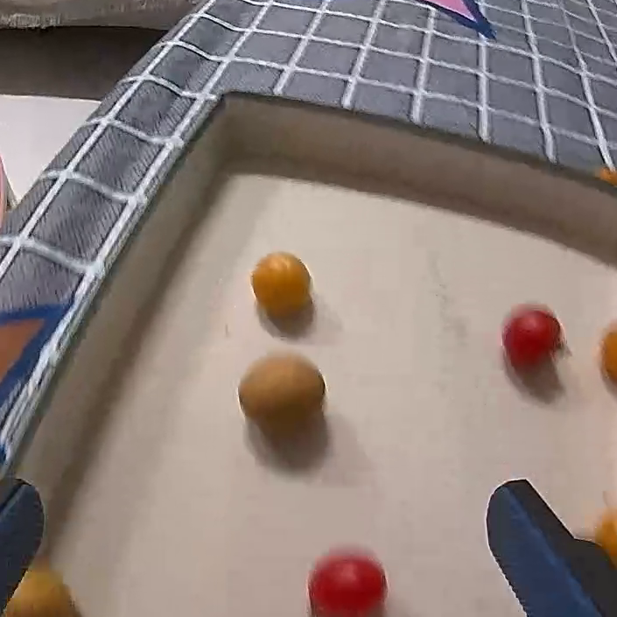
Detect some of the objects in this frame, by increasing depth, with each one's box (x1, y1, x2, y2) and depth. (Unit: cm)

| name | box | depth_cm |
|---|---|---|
| brown round fruit | [238, 353, 326, 430] | 16.3 |
| red cherry tomato | [502, 307, 563, 368] | 17.6 |
| small orange fruit | [251, 252, 311, 319] | 19.4 |

